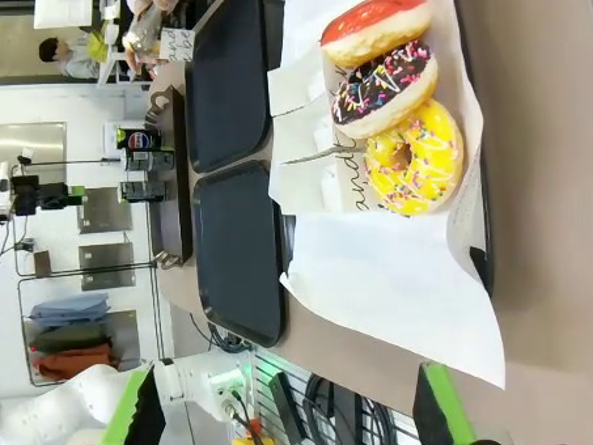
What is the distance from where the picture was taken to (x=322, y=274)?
47.1 centimetres

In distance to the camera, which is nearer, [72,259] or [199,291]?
[199,291]

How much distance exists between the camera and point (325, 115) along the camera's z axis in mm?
460

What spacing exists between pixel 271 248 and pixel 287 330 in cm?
10.9

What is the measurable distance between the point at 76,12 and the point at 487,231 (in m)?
3.38

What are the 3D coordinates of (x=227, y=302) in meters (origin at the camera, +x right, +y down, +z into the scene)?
(-0.113, 0.132, 0.765)

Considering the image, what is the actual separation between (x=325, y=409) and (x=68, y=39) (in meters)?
4.00

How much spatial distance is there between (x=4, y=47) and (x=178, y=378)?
410.0cm

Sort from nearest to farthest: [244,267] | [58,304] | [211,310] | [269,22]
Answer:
1. [269,22]
2. [244,267]
3. [211,310]
4. [58,304]

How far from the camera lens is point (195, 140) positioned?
0.86m

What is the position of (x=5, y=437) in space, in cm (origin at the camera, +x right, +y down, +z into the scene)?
(-64.2, 47.4, 83.8)

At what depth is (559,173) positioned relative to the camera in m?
0.28

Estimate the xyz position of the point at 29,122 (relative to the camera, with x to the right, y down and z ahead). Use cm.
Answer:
(-224.4, -86.7, 352.2)

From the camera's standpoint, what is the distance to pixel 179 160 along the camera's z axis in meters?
0.95

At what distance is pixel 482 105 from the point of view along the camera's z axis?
325mm

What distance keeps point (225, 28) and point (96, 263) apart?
137.49 inches

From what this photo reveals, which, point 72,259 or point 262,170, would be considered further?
point 72,259

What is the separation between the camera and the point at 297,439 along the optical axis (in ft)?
2.86

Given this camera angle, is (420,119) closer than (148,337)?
Yes

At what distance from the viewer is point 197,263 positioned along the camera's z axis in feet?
2.89

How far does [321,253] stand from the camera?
1.564 feet

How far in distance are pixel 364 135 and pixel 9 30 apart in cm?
468.2

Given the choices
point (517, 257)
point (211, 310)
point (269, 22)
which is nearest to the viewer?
point (517, 257)
